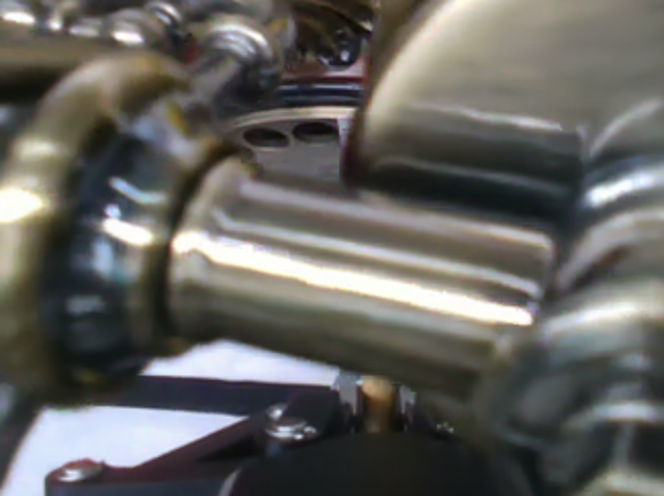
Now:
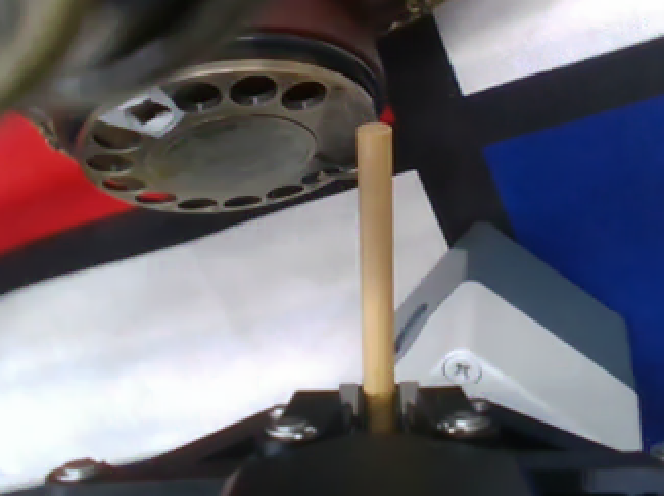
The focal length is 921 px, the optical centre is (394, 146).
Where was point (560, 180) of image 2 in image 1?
hidden
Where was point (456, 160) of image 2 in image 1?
hidden
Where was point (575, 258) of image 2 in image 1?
hidden
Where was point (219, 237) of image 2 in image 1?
hidden
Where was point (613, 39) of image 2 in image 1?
out of view
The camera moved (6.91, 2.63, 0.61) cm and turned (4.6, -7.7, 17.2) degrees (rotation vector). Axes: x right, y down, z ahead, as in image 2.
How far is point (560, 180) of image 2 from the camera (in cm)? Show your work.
Match in image 1: hidden, so can't triangulate
Depth ≈ 33.4 cm
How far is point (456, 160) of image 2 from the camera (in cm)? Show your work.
Match in image 1: hidden, so can't triangulate
Depth ≈ 33.7 cm
